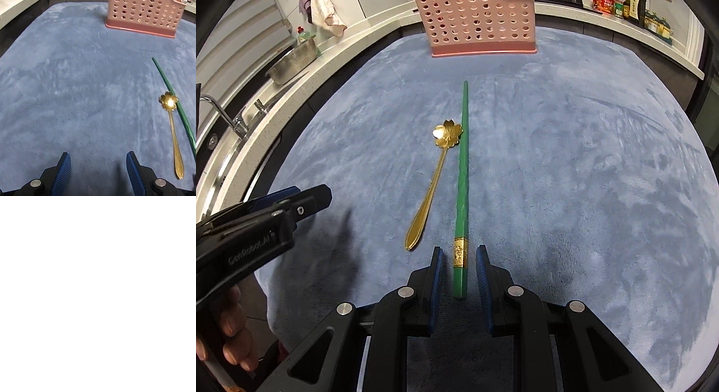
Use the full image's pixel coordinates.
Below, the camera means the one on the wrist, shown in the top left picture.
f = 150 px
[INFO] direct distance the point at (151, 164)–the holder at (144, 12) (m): 0.307
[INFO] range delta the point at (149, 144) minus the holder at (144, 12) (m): -0.124
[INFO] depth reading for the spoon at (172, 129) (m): 0.171
